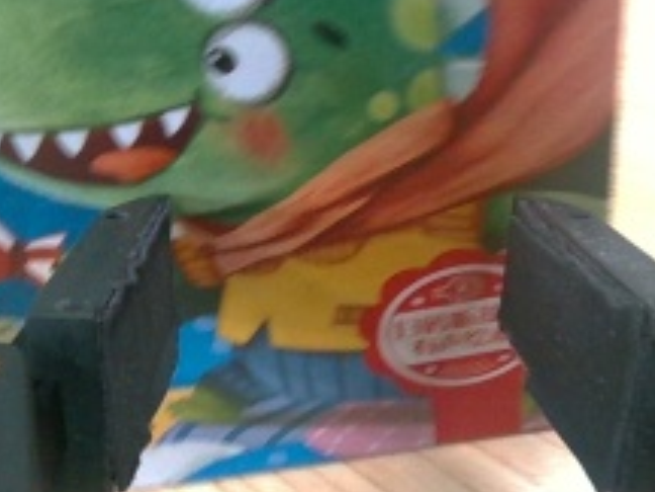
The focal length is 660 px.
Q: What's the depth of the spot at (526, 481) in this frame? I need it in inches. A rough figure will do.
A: 5 in
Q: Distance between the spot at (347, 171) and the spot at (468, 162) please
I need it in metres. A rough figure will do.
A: 0.02 m
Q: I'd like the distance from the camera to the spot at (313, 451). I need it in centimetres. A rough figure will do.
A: 14 cm
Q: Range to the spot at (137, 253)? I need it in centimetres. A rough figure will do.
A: 8 cm
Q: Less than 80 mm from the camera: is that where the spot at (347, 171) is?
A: no
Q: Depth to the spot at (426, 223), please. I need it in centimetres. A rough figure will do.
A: 10 cm
